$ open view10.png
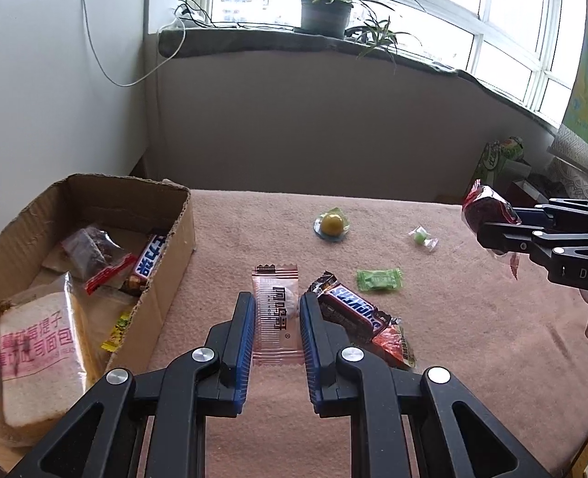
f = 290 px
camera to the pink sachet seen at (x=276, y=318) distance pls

119mm.

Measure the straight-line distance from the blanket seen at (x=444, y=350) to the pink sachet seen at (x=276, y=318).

188mm.

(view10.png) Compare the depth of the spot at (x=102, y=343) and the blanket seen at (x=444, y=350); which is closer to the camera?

The spot at (x=102, y=343).

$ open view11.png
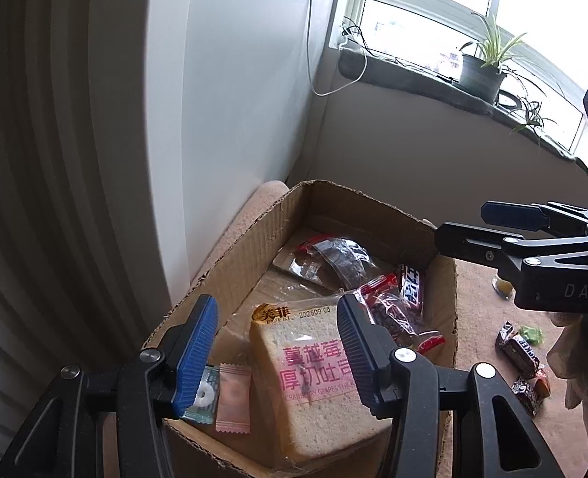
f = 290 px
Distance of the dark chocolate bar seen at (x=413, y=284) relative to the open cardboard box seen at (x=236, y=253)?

168mm.

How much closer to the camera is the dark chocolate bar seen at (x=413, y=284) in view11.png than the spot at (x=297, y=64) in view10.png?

353mm.

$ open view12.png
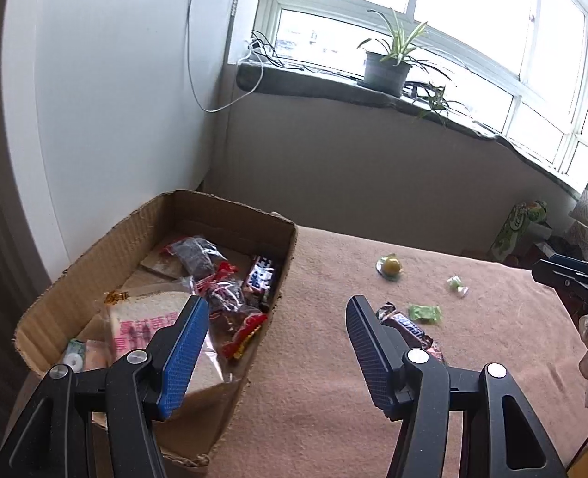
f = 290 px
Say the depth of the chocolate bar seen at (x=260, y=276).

286mm.

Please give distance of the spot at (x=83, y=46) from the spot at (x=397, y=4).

1582mm.

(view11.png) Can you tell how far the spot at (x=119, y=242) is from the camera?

172mm.

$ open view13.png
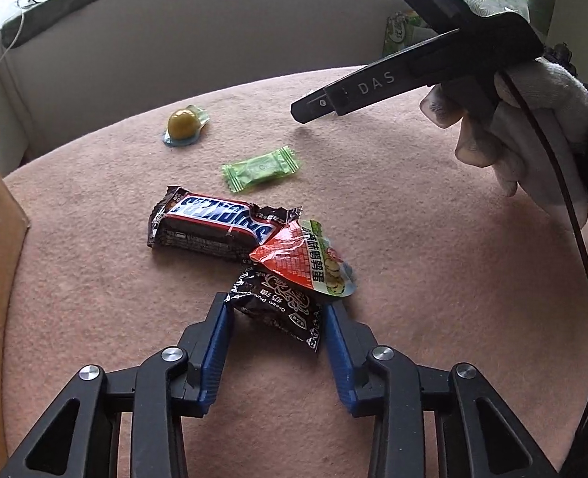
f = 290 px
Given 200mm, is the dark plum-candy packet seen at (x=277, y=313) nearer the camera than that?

Yes.

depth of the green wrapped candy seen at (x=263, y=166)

175mm.

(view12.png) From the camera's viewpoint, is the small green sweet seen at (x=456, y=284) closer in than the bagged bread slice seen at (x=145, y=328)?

No.

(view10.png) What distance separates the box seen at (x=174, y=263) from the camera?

206mm.

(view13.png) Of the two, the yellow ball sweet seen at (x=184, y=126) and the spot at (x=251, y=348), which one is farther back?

The yellow ball sweet seen at (x=184, y=126).

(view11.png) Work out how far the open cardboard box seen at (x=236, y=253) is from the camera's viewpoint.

203mm.

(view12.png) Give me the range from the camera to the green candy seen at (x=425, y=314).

322mm.

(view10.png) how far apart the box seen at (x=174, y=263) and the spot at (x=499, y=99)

1063mm.

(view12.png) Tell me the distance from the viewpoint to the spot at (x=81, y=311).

200mm.

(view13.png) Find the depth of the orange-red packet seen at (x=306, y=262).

117mm.

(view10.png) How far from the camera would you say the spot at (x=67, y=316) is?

141mm.

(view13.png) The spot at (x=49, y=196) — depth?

163mm.

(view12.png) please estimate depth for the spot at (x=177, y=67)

389mm.

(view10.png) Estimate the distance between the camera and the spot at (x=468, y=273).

297mm.

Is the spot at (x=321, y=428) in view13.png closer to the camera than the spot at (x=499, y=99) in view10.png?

Yes.

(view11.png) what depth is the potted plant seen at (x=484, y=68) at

549mm.

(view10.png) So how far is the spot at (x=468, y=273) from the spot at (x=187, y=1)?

1144mm.

